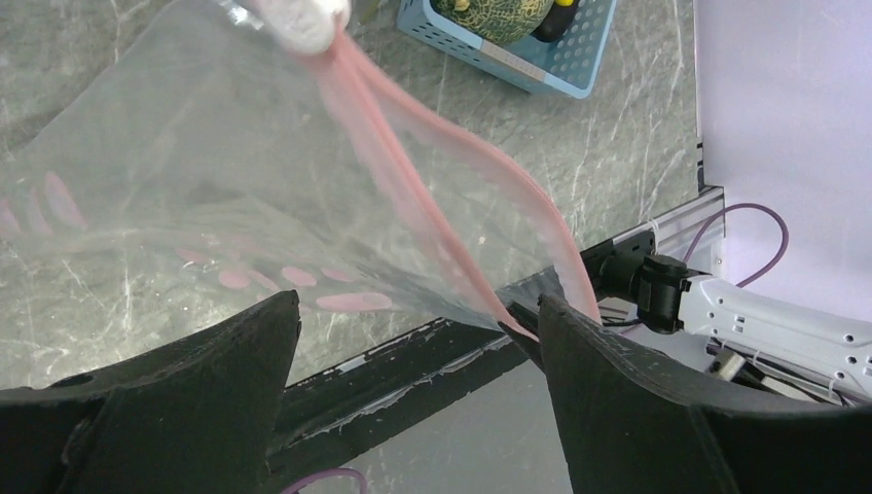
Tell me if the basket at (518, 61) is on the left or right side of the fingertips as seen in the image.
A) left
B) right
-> B) right
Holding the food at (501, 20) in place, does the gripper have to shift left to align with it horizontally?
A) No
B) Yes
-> A) No
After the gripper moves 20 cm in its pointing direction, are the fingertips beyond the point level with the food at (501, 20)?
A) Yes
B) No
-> B) No
